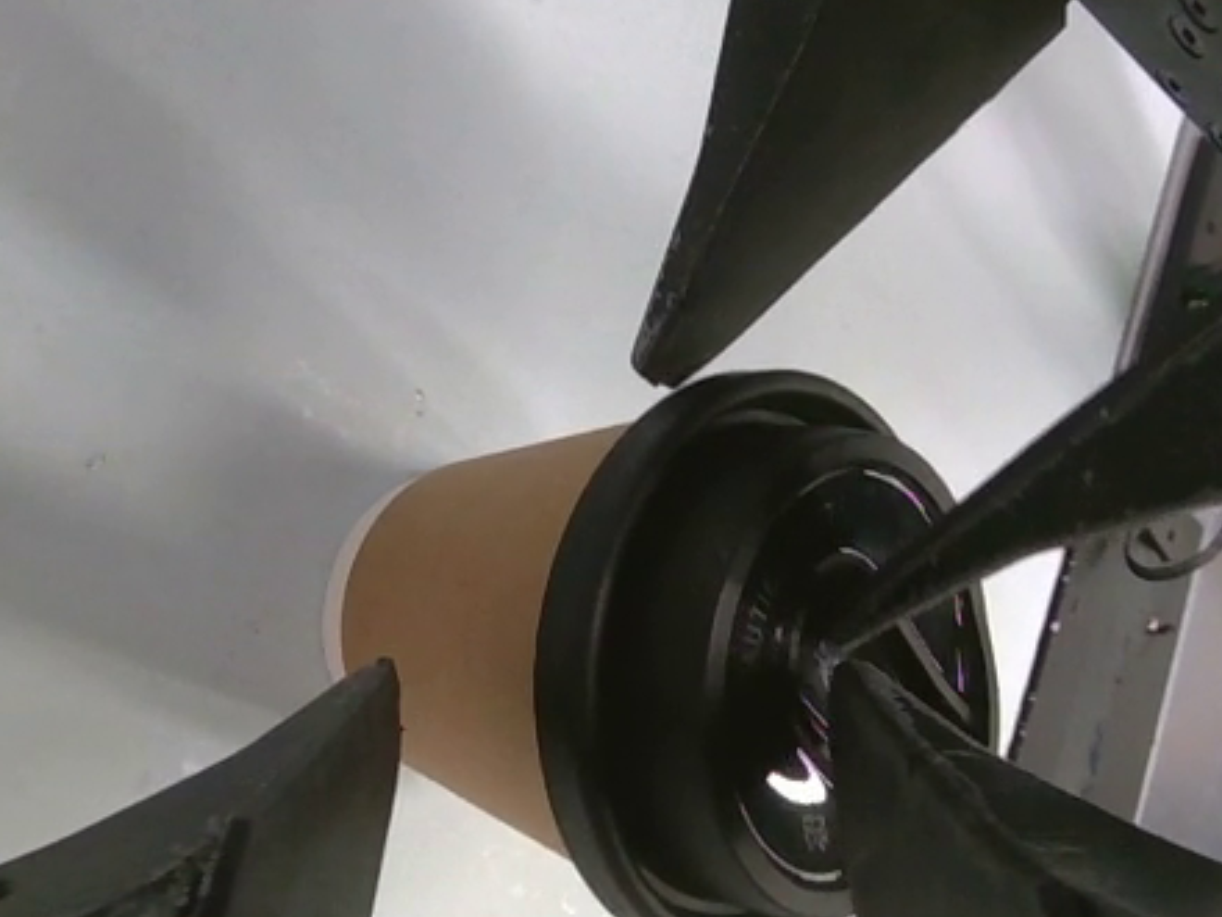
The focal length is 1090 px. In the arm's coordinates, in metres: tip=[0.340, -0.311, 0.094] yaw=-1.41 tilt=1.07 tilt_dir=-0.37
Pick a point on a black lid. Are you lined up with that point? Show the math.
Black lid: at (740, 515)
Going straight down, the gripper lands at: (609, 696)
Error right in the image ≈ 0.008 m
Error up in the image ≈ 0.024 m
Image right, in the arm's axes = (cos(yaw), sin(yaw)) = (cos(-1.41), sin(-1.41)) = (0.160, -0.987)
Image up, in the arm's axes = (-sin(yaw), cos(yaw)) = (0.987, 0.160)
Move = error right × image right + error up × image up = 0.008 × (0.160, -0.987) + 0.024 × (0.987, 0.160) = (0.025, -0.004) m
Goal = tip + move = (0.340, -0.311) + (0.025, -0.004) = (0.365, -0.315) m
Length of the move = √(0.025² + (-0.004)²) = 0.025 m
Lined up (within 0.02 m)? 0.025 ≥ 0.02, so no
